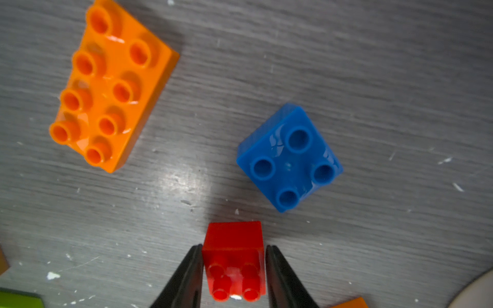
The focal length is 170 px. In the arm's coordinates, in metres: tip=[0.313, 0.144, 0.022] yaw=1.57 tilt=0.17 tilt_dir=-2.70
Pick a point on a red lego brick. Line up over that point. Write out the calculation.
Red lego brick: pixel (233, 243)
Where the gripper would land: (241, 253)
Offset right in the picture: about -0.004 m
Offset up in the picture: about 0.011 m
Picture right, in the arm's axes = (cos(yaw), sin(yaw)) = (cos(1.57), sin(1.57)) = (0.001, 1.000)
Picture up, in the arm's axes = (-sin(yaw), cos(yaw)) = (-1.000, 0.001)
Move = offset right * picture right + offset up * picture up = -0.004 * (0.001, 1.000) + 0.011 * (-1.000, 0.001) = (-0.011, -0.004) m
Target = tip + move = (0.313, 0.144) + (-0.011, -0.004) = (0.302, 0.140) m
Distance to move = sqrt((-0.011)^2 + (-0.004)^2) = 0.012 m
Lined up already (within 0.02 m)? 0.012 < 0.02, so yes
